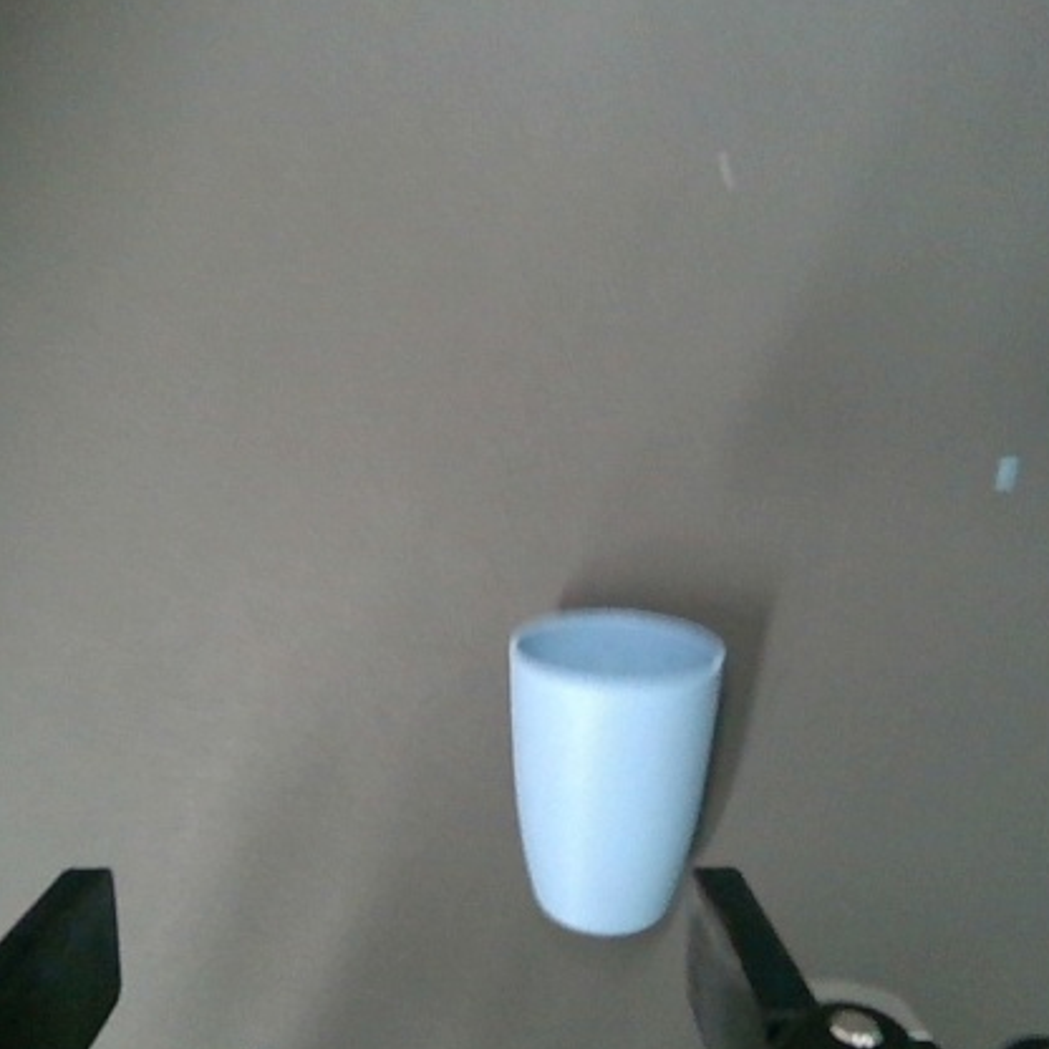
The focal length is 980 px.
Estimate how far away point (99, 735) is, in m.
0.442
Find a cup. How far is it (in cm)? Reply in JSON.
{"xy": [616, 772], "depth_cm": 35.4}
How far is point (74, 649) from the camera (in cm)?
43.8
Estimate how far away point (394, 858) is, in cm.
42.5
